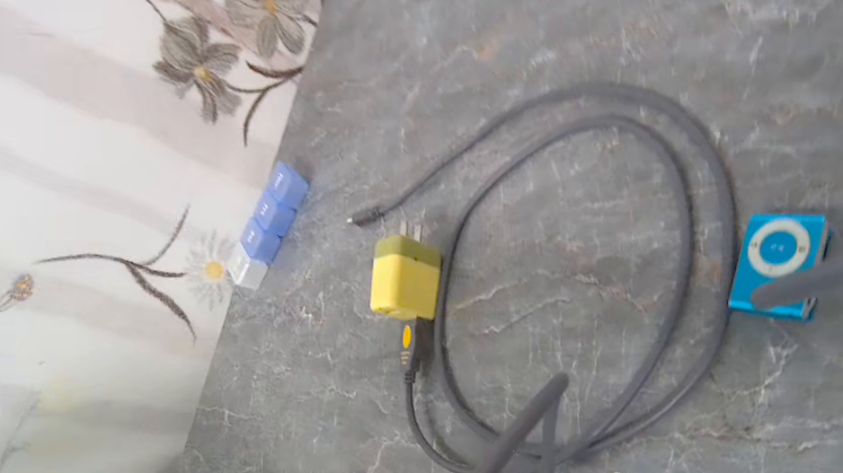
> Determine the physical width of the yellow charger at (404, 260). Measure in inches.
2 in
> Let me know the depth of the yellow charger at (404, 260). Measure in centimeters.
39 cm
